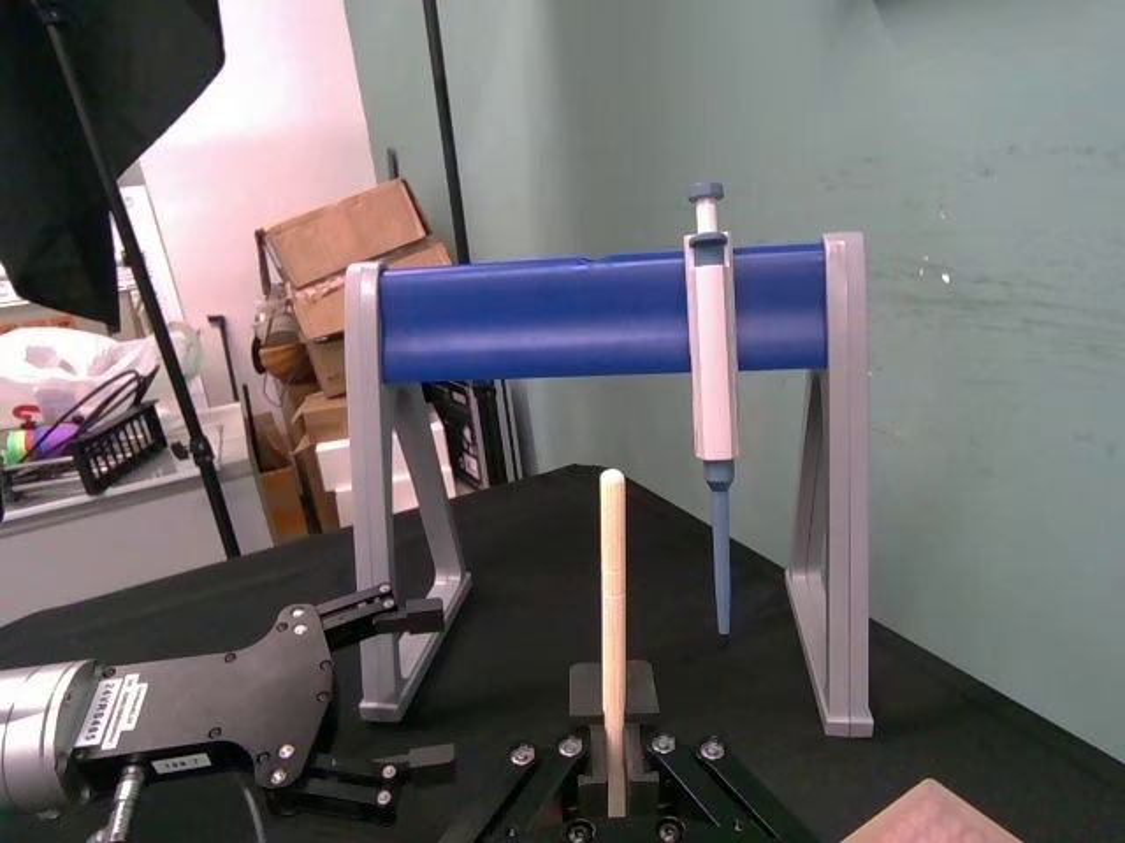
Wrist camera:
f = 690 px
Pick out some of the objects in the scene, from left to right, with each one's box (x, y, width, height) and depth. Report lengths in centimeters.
white plastic bag: [0, 323, 202, 106]; 115.7 cm
black softbox light: [0, 0, 237, 557]; 93.0 cm
black wire basket: [72, 400, 95, 95]; 107.1 cm
cardboard box: [248, 413, 61, 131]; 204.7 cm
cardboard box: [264, 179, 165, 111]; 163.6 cm
cardboard box: [290, 237, 162, 102]; 161.7 cm
cardboard box: [292, 392, 56, 52]; 165.7 cm
cardboard box: [294, 436, 47, 96]; 200.8 cm
cardboard box: [306, 334, 40, 63]; 168.5 cm
blue pipette stand: [345, 234, 527, 502]; 37.7 cm

